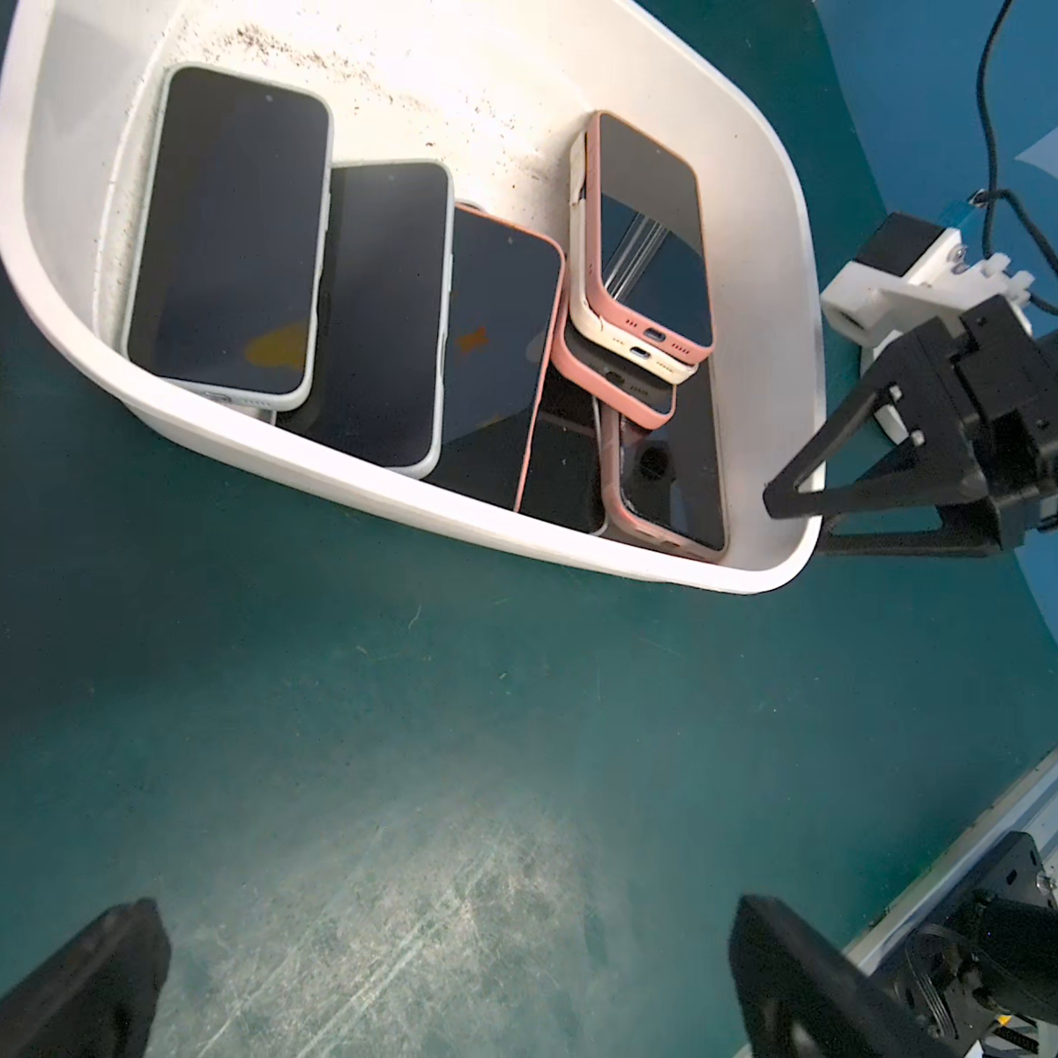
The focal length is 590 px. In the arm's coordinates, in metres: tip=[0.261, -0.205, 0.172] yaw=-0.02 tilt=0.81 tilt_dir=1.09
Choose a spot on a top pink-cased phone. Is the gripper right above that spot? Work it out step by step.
Top pink-cased phone: pixel (687, 350)
Where the gripper would land: (284, 792)
Gap right in the image: about 0.178 m
Gap up in the image: about 0.196 m
Image right, in the arm's axes = (cos(yaw), sin(yaw)) = (cos(-0.02), sin(-0.02)) = (1.000, -0.020)
Image up, in the arm's axes = (-sin(yaw), cos(yaw)) = (0.020, 1.000)
Move = gap right * image right + gap up * image up = 0.178 * (1.000, -0.020) + 0.196 * (0.020, 1.000) = (0.182, 0.192) m
Goal = tip + move = (0.261, -0.205) + (0.182, 0.192) = (0.443, -0.013) m
Length of the move = sqrt(0.182^2 + 0.192^2) = 0.265 m
Lined up (within 0.02 m)? 0.265 >= 0.02, so no
